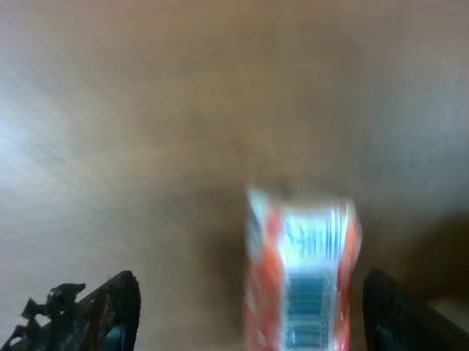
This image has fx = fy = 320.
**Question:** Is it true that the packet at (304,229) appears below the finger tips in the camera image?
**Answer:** No.

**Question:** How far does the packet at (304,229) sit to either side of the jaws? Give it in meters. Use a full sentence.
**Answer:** The off-center distance of the packet at (304,229) from the gripper centerline is 0.015 meters to the right.

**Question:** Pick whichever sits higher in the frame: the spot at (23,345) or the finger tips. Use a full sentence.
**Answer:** In the frame, the finger tips appear higher than the spot at (23,345).

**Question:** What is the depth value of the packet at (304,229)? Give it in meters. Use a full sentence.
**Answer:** In this image, the depth of the packet at (304,229) is roughly 0.089 meters.

